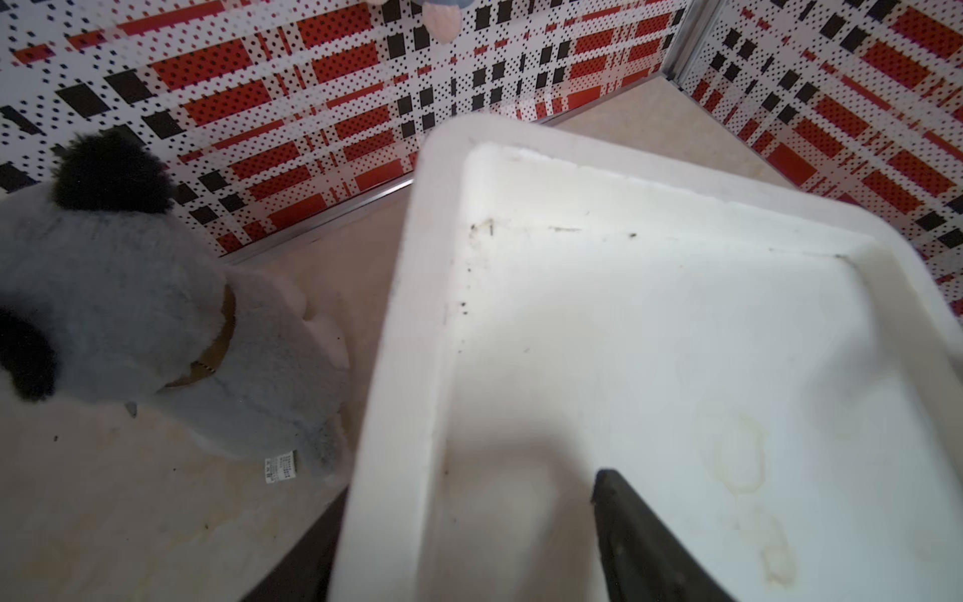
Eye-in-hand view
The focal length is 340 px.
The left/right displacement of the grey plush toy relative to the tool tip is 7 inches to the left.
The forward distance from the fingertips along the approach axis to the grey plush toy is 3 inches.
